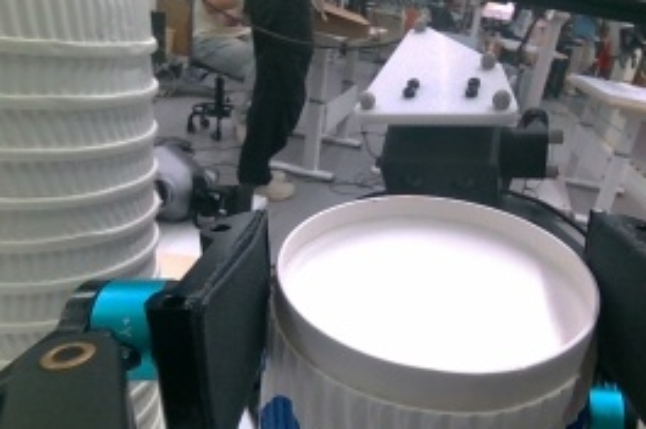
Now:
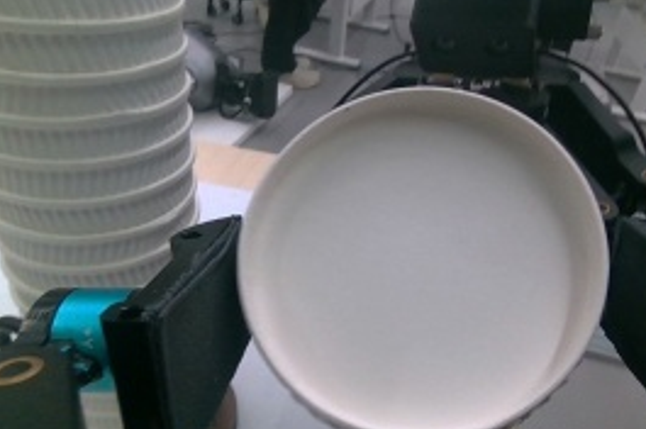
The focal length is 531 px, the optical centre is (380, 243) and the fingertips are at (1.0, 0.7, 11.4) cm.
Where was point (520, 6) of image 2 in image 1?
[482, 146]
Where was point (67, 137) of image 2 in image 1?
[25, 259]
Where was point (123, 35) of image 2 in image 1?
[92, 161]
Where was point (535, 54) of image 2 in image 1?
[498, 192]
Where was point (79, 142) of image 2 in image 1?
[37, 264]
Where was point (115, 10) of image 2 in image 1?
[86, 139]
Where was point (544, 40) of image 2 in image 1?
[506, 178]
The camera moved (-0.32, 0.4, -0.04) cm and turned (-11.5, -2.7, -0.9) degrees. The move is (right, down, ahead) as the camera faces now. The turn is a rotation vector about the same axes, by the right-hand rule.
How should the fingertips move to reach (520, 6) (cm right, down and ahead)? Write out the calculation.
In image 1: (482, 146)
Lens distortion: too large to triangulate
Depth by eye ≈ 16.3 cm
Right of the camera = (x − centre x) × depth / focal length = (520 − 380) × 16.3 / 531 = 4.3 cm
Down from the camera = (y − centre y) × depth / focal length = (6 − 243) × 16.3 / 531 = -7.3 cm
Offset = (right, down, depth) − fingertips = (4.3, -7.3, 16.3) − (1.0, 0.7, 11.4) = (3.3, -8.0, 4.9) cm
Is that point where the fingertips would close? no
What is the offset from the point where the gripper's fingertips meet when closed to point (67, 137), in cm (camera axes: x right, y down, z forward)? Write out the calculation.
In image 1: (25, 259)
Lens distortion: small
Without the rotation = (25, 259) rotated by (11.5, 2.7, 0.9) degrees = (56, 147)
Disparity in x = 56 − 67 = -11 px
Pixels from centre = 56 − 380 = -324 px
Depth = (focal length × move right − pixels from centre × move ahead) / disparity = (531 × (-0.32) − (-324) × (-0.04)) / (-11) = (-169.92 − 12.96) / (-11) = -182.88 / (-11) = 16.6 cm
Right of the camera = (x − centre x) × depth / focal length = (67 − 380) × 16.6 / 531 = -9.8 cm
Down from the camera = (y − centre y) × depth / focal length = (137 − 243) × 16.6 / 531 = -3.3 cm
Offset = (right, down, depth) − fingertips = (-9.8, -3.3, 16.6) − (1.0, 0.7, 11.4) = (-10.8, -4.0, 5.2) cm
Is that point where the fingertips would close? no
